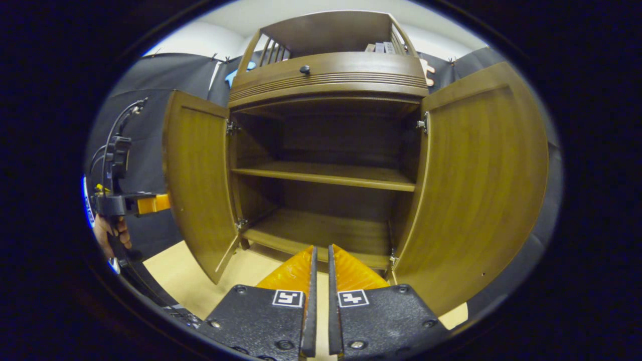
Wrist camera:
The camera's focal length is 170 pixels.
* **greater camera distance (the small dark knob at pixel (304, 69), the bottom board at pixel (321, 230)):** the bottom board
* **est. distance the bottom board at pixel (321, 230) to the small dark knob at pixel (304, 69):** 63.7 centimetres
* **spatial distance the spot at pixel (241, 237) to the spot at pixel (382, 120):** 73.8 centimetres
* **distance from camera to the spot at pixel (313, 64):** 29.6 centimetres
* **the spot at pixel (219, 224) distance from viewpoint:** 37.1 centimetres
